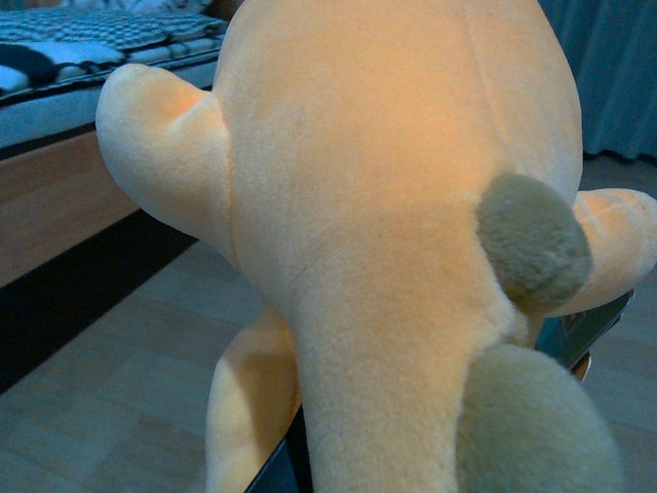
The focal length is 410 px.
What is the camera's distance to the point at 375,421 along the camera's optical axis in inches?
2.19

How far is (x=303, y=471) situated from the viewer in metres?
0.064

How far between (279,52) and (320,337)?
0.064 m

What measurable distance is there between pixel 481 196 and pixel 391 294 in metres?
0.022

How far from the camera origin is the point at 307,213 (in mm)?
73

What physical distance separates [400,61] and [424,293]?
47 mm

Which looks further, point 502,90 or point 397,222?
point 502,90

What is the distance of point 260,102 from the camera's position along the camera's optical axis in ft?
0.297

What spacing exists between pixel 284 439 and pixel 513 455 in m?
0.038

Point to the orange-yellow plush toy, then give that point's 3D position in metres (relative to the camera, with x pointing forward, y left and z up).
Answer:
(380,205), at (0.065, -0.008, 0.007)

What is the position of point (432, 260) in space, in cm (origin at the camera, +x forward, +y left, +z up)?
(6.0, -1.5, -0.1)

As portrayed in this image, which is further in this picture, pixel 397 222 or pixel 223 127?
pixel 223 127

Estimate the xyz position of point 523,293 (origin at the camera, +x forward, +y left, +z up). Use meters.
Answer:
(0.059, -0.028, -0.006)

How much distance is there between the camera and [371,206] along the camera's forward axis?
0.216 feet

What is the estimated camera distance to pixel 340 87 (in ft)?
0.257

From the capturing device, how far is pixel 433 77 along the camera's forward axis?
0.078 metres

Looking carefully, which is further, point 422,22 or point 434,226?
point 422,22

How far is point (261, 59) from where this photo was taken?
94mm
